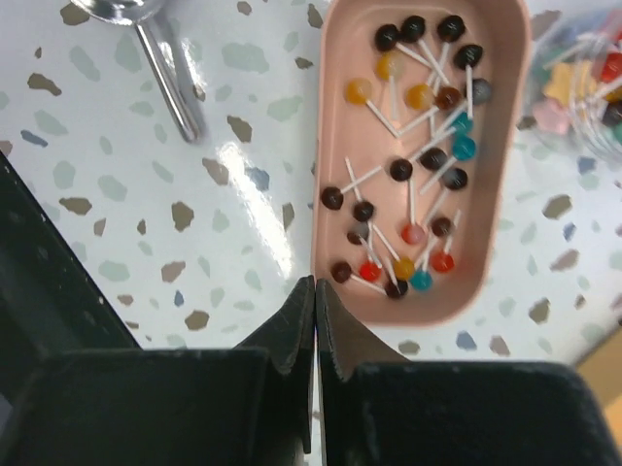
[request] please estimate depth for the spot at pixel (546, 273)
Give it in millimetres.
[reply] Around 265 mm.
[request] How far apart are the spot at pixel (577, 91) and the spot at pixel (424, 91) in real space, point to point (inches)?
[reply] Around 3.1 in.
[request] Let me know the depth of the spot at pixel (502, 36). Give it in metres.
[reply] Around 0.204 m.
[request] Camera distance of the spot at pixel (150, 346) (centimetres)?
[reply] Around 28.1 cm.
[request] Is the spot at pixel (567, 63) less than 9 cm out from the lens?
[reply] No.
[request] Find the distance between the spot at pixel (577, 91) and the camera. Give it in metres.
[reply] Around 0.196 m.
